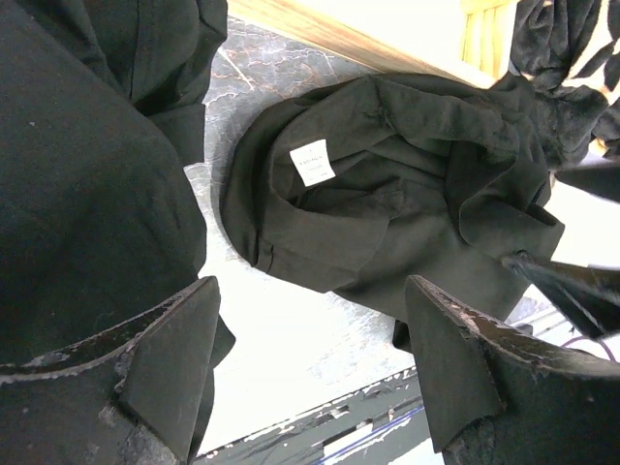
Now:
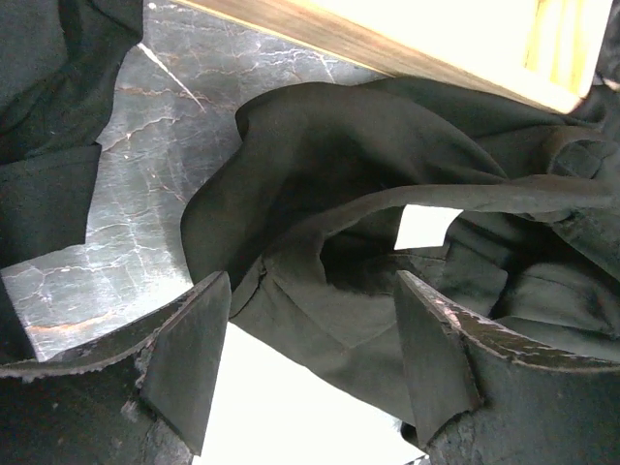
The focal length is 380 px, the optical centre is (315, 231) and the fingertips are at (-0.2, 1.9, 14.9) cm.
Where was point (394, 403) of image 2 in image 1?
[391, 306]
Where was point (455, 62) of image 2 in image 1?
[414, 55]
